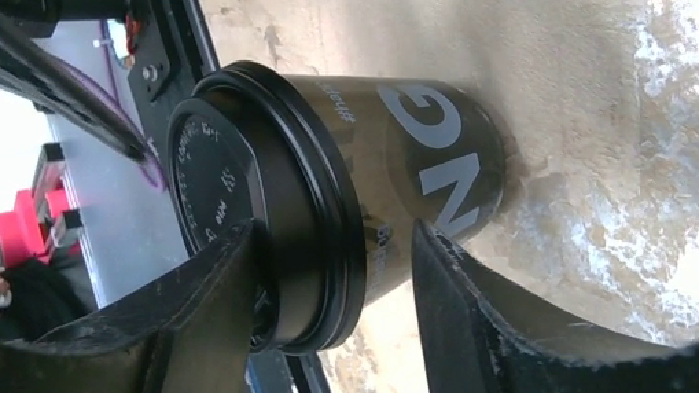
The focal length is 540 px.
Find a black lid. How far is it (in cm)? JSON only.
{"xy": [254, 154], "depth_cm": 13.1}
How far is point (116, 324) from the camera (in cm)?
7.7
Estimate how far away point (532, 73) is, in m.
0.188
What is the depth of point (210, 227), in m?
0.161
